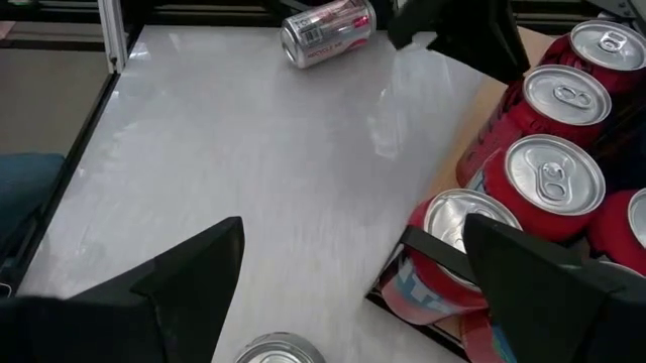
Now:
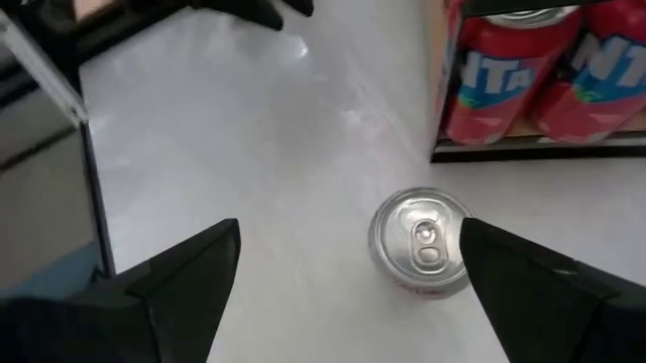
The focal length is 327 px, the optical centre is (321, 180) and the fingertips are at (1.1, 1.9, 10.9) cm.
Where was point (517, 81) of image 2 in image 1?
[437, 306]
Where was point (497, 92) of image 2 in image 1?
[419, 300]
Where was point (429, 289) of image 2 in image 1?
out of view
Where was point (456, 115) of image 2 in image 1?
[389, 287]
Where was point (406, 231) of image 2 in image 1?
out of view
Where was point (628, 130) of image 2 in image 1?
out of view
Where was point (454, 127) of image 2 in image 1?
[387, 293]
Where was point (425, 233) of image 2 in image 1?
out of view
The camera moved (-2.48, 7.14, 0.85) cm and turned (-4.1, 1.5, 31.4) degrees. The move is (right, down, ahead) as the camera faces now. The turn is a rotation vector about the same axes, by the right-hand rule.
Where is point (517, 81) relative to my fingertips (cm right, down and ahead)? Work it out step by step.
Same point in image 1: (437, 306)
Lens distortion: small
Corrected for the turn = (437, 306) rotated by (4.1, -1.5, -31.4) degrees = (467, 206)
Disparity in y = 206 - 81 = 125 px
Pixels from centre = 206 - 180 = 26 px
Depth = (focal length * move down - pixels from centre * move ahead) / disparity = (327 * 7.14 - 26 * 0.85) / 125 = (2334.78 - 22.1) / 125 = 2312.68 / 125 = 18.5 cm
Right of the camera = (x - centre x) * depth / focal length = (517 - 321) * 18.5 / 327 = 11.1 cm
Down from the camera = (y - centre y) * depth / focal length = (81 - 180) * 18.5 / 327 = -5.6 cm
Offset = (right, down, depth) - fingertips = (11.1, -5.6, 18.5) - (1.1, 1.9, 10.9) = (10.0, -7.5, 7.6) cm
If I closed now, would that point be between the fingertips? no
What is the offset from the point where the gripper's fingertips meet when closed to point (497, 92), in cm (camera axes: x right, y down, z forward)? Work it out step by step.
Same point in image 1: (419, 300)
Lens distortion: small
Corrected for the turn = (419, 300) rotated by (4.1, -1.5, -31.4) degrees = (449, 210)
Disparity in y = 210 - 92 = 118 px
Pixels from centre = 210 - 180 = 30 px
Depth = (focal length * move down - pixels from centre * move ahead) / disparity = (327 * 7.14 - 30 * 0.85) / 118 = (2334.78 - 25.5) / 118 = 2309.28 / 118 = 19.6 cm
Right of the camera = (x - centre x) * depth / focal length = (497 - 321) * 19.6 / 327 = 10.5 cm
Down from the camera = (y - centre y) * depth / focal length = (92 - 180) * 19.6 / 327 = -5.3 cm
Offset = (right, down, depth) - fingertips = (10.5, -5.3, 19.6) - (1.1, 1.9, 10.9) = (9.4, -7.2, 8.7) cm
If I closed now, would that point be between the fingertips? no
